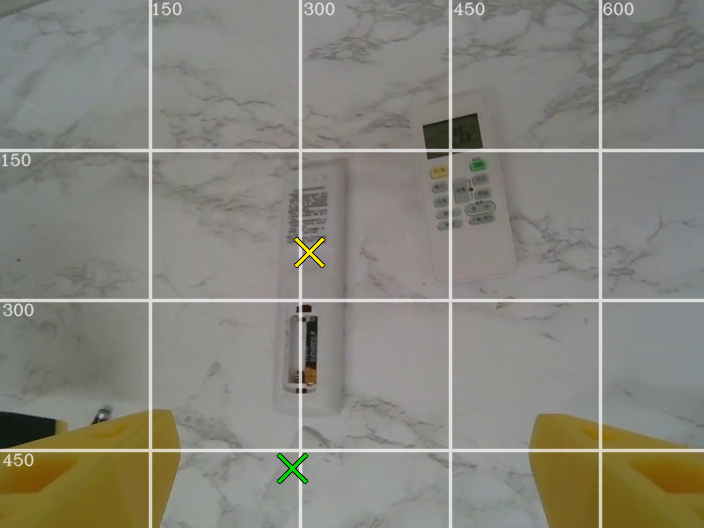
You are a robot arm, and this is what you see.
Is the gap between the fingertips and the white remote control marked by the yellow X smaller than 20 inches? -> yes
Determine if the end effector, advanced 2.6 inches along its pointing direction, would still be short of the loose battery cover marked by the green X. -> yes
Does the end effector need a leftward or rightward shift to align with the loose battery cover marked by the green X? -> left
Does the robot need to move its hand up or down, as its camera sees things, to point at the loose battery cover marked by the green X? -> down
